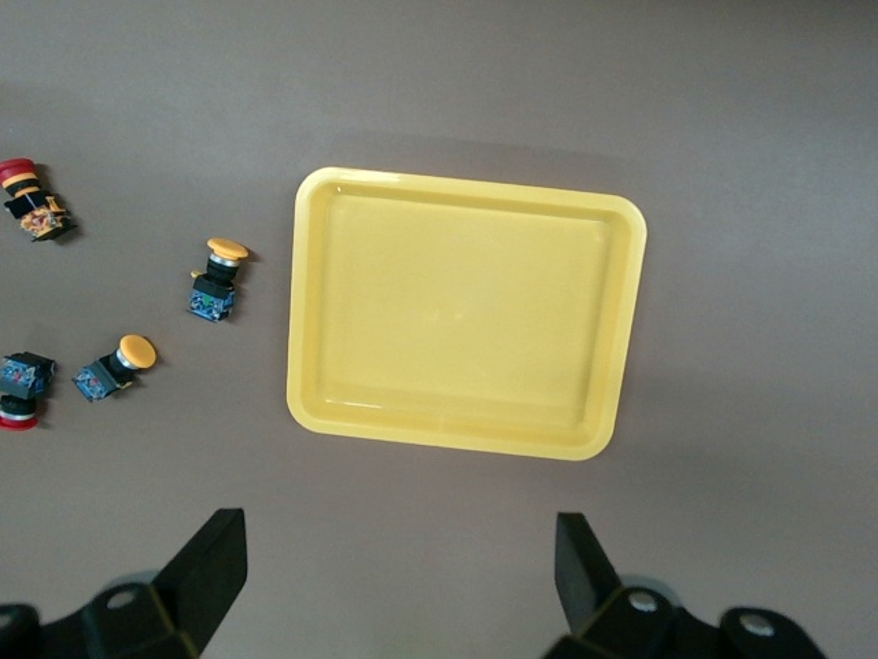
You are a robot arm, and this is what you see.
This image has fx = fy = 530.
In this picture, the yellow tray @ (x=461, y=309) is left of the gripper or right? right
Is the yellow tray @ (x=461, y=309) still farther away than 200 millimetres along the line the tool tip is pointing? Yes
